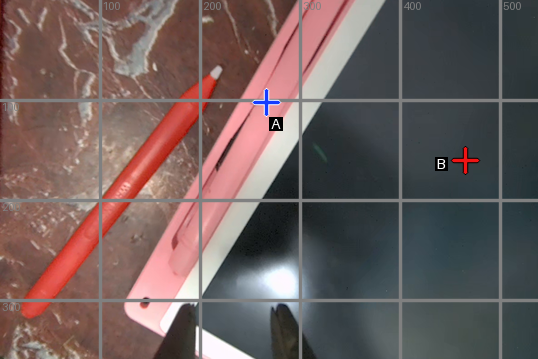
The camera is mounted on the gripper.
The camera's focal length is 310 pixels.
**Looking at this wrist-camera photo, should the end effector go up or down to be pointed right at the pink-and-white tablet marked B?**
up

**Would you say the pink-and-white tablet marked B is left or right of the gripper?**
right

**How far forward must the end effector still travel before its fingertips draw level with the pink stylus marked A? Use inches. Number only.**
1.5

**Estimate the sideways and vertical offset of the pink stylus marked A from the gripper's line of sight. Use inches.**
0.4 to the right, 2.1 up

